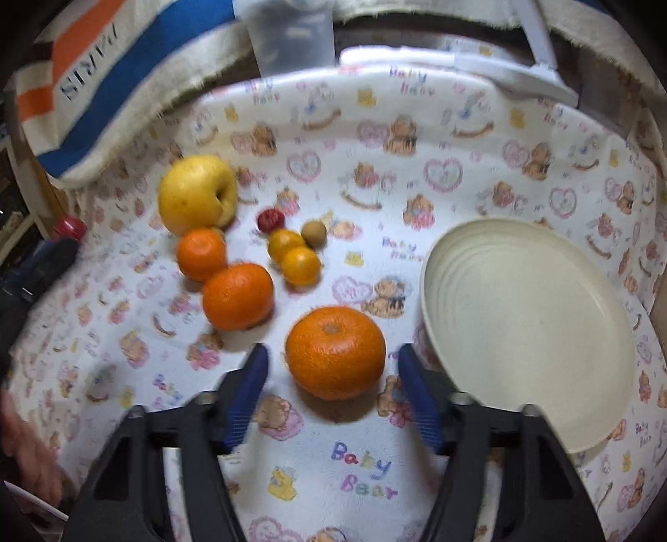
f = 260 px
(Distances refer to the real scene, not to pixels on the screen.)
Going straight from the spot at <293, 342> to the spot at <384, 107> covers 19.1 centimetres.
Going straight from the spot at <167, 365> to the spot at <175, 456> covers 6.8 centimetres.
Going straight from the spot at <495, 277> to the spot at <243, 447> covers 20.6 centimetres.
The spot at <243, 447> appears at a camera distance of 11.2 centimetres.
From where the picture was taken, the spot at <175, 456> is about 10.5 centimetres away.
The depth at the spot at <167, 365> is 15.0 centimetres.
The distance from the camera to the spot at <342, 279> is 19.3 centimetres.
